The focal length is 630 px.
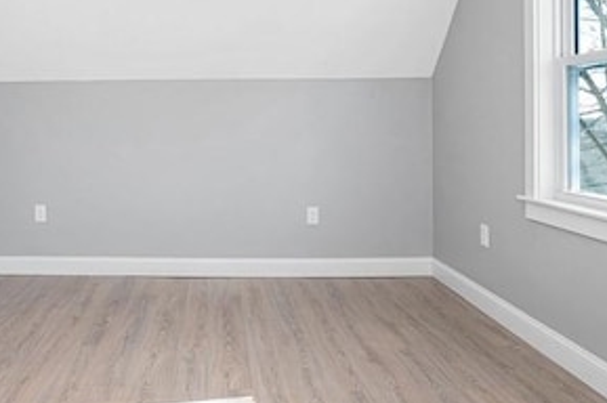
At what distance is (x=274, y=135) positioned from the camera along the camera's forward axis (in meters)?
4.56

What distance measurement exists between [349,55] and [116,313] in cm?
232

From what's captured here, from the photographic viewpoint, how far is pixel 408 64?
4.55 meters

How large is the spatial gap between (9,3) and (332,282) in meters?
2.87

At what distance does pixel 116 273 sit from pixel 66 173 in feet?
2.66

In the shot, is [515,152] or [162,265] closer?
[515,152]

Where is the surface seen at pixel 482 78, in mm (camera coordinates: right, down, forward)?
(1009, -729, 3854)

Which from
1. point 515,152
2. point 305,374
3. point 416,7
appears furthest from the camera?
point 416,7

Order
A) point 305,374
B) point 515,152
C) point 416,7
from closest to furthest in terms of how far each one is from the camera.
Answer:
point 305,374 → point 515,152 → point 416,7

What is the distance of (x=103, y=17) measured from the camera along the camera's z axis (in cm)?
394

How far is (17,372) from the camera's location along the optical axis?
2742 mm

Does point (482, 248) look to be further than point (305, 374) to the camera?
Yes

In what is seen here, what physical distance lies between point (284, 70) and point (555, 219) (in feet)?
6.90

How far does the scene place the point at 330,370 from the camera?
298cm

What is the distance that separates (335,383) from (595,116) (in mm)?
1621

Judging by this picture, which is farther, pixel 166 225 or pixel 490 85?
pixel 166 225

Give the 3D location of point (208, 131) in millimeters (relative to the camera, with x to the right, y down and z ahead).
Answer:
(-687, -510, 4495)

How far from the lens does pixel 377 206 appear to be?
4.71 m

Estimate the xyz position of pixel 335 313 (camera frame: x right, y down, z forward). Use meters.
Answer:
(0.15, 0.63, 3.84)

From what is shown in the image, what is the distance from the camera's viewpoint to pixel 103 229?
4467 mm

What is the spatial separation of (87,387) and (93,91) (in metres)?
2.40

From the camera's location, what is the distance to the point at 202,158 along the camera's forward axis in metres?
4.51

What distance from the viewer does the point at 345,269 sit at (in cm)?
470
